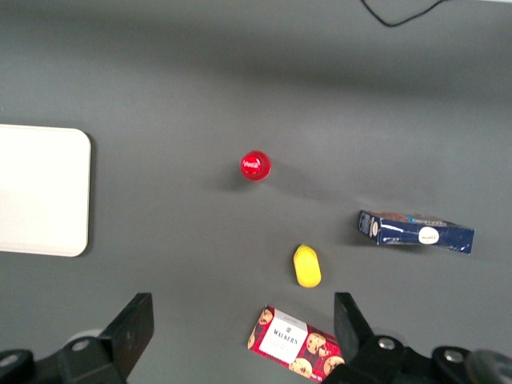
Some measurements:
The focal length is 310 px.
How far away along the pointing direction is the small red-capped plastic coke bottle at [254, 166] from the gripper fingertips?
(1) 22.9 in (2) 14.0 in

2

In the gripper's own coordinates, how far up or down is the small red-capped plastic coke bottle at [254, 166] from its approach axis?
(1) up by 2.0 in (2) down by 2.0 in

1

